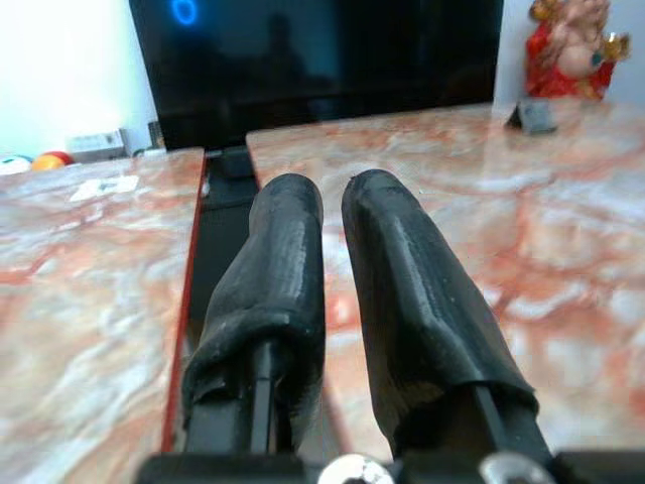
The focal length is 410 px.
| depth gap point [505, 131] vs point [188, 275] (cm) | 37.4 |
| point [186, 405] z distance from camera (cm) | 6.7 |
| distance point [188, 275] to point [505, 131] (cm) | 67.0 |
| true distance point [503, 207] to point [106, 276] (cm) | 44.6 |
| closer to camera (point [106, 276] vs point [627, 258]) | point [627, 258] |
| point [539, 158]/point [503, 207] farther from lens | point [539, 158] |
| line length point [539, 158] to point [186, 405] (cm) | 68.5 |
